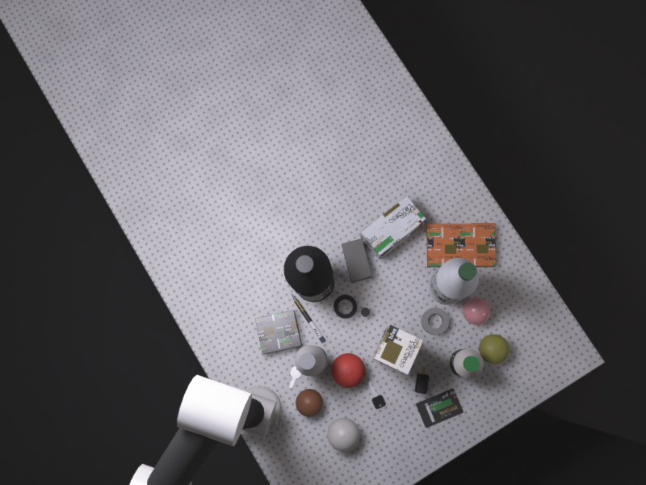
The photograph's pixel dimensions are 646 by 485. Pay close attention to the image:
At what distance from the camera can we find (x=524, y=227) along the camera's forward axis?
238.1cm

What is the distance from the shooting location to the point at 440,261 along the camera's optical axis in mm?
1556

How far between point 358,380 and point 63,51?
1.00 meters

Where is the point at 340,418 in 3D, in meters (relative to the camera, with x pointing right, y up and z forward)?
(0.035, -0.357, 1.499)

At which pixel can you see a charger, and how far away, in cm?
(421,381), 150.6 cm

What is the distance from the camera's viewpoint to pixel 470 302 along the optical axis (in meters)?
1.51

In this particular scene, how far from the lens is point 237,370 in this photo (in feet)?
5.12

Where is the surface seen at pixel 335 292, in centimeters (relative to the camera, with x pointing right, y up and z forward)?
(2.7, -10.6, 157.6)

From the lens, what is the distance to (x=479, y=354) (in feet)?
4.77

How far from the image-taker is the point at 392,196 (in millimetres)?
1603

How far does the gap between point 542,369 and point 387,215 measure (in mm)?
456

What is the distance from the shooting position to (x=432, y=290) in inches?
59.53

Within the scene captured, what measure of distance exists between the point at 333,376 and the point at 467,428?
29.8 cm

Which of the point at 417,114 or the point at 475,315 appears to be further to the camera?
the point at 417,114

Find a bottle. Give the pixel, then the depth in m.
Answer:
[454, 281], 1.339 m

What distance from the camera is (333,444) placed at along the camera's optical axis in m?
1.48

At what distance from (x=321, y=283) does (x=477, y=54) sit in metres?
1.44

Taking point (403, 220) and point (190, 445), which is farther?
point (403, 220)
